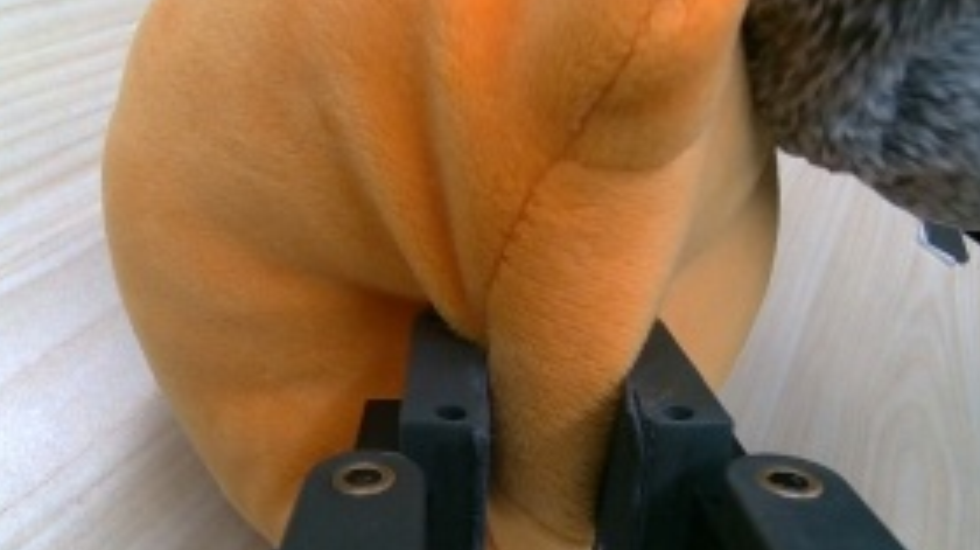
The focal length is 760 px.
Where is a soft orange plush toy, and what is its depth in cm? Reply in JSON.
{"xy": [435, 124], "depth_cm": 7.6}
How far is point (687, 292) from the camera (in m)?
0.108
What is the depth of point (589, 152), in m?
0.073
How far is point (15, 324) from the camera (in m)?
0.158
